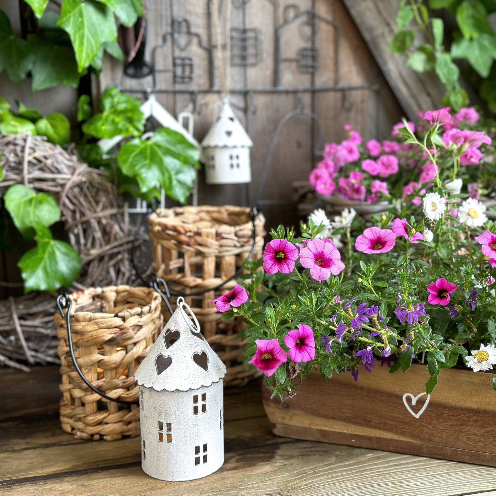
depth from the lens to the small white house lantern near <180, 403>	71.1 cm.
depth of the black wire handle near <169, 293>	86.4 cm.
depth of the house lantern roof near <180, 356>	71.5 cm.
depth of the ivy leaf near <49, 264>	91.6 cm.
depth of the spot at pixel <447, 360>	69.5 cm.
